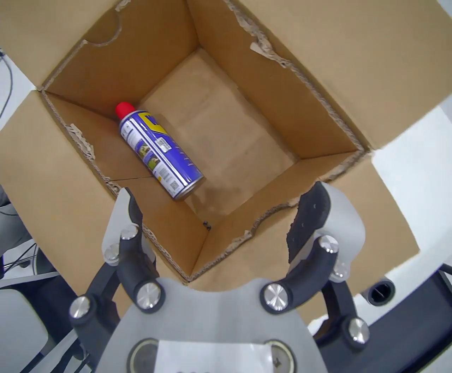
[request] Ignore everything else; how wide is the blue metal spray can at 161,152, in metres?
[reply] About 0.060m across.
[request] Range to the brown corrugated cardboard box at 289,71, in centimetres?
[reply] About 16.3cm.
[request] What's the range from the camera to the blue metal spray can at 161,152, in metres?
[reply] 0.268m or so.
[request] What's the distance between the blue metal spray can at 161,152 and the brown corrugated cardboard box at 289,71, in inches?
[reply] It's about 8.1in.
